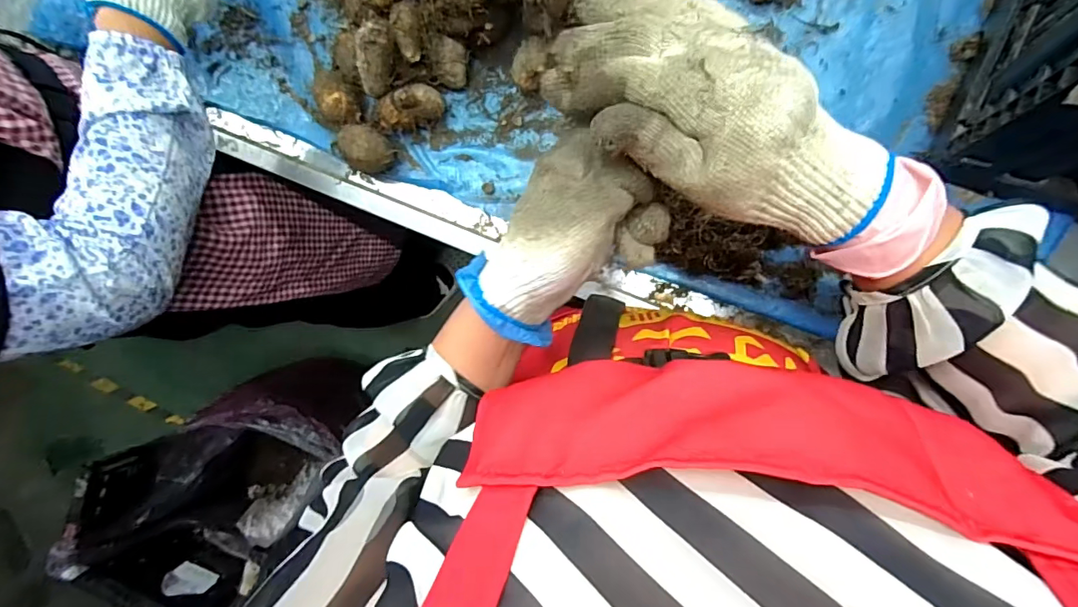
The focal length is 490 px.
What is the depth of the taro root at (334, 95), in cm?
51.0
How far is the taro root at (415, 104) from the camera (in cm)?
49.3
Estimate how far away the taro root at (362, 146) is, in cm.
50.1
